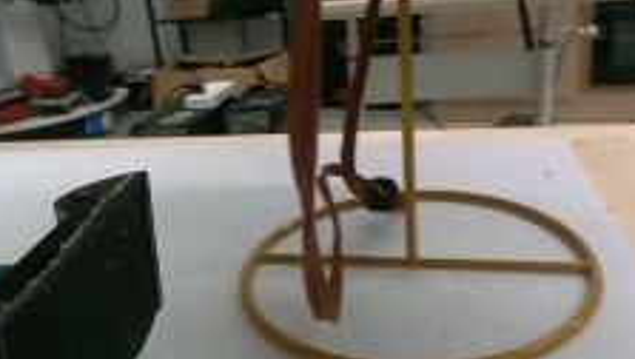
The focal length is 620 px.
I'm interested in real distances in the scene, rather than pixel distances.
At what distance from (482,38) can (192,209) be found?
2.256m

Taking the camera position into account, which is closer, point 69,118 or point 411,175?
point 411,175

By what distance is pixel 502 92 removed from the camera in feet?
6.651

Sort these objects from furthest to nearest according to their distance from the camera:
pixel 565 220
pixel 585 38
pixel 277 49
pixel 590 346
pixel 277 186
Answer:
pixel 277 49 > pixel 585 38 > pixel 277 186 > pixel 565 220 > pixel 590 346

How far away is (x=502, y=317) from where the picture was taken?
267 mm

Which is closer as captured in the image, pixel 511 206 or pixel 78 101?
pixel 511 206

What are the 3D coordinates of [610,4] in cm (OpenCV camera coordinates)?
(118.5, -70.7, 244.0)

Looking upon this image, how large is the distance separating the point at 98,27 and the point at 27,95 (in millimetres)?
737

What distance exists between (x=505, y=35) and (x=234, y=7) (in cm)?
144.1

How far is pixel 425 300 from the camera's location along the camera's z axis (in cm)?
28.5

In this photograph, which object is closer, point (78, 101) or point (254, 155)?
point (254, 155)

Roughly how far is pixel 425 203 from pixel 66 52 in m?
3.556

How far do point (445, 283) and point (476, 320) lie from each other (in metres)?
0.033

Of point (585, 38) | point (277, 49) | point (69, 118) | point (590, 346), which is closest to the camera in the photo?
point (590, 346)

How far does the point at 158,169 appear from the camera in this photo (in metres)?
0.487

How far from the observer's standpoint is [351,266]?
1.055 feet

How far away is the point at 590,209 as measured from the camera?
359mm

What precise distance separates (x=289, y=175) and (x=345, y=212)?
0.081m

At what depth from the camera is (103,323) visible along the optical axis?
0.079 m

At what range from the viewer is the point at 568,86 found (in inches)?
100.71

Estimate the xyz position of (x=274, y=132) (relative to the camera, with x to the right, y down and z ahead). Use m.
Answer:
(-0.128, -0.143, 1.904)

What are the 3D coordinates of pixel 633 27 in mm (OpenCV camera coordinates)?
(1288, -620, 2457)

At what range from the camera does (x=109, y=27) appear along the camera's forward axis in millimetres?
3542
